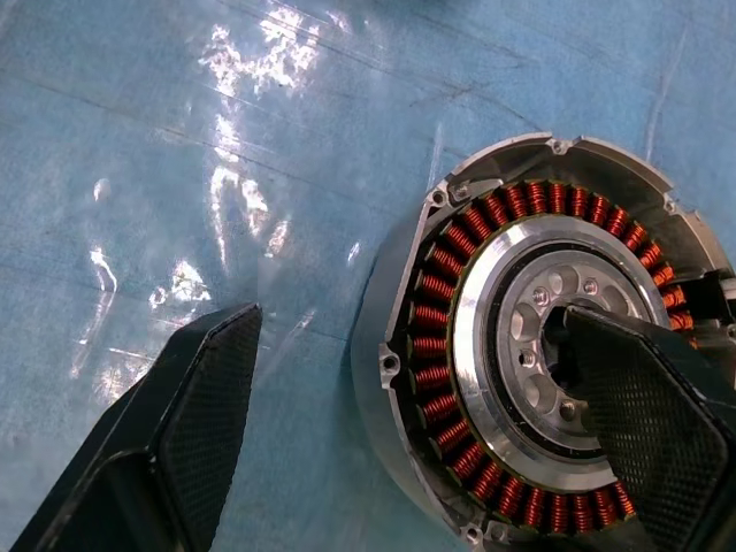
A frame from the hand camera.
6 cm: is the spot at pixel (x=566, y=206) farther than that from the camera? True or false?
true
how far past the spot at pixel (x=168, y=459) is the spot at pixel (x=549, y=17), depth-wise
A rough figure will do.
around 9 cm
Estimate the real-world distance between the spot at pixel (x=424, y=314) and the spot at pixel (x=654, y=104). A rough figure will do.
around 13 cm
Depth-wise, which is further back, the spot at pixel (x=654, y=104) or the spot at pixel (x=161, y=301)?
the spot at pixel (x=654, y=104)
I want to know how far the spot at pixel (x=657, y=307) is from the camera. A rough figure will do.
around 11 cm
how far between the spot at pixel (x=168, y=459) and the spot at pixel (x=549, y=17)
A rough figure will do.
around 17 cm
Estimate the distance from the camera to the spot at pixel (x=424, y=314). A rough figure will do.
around 10 cm
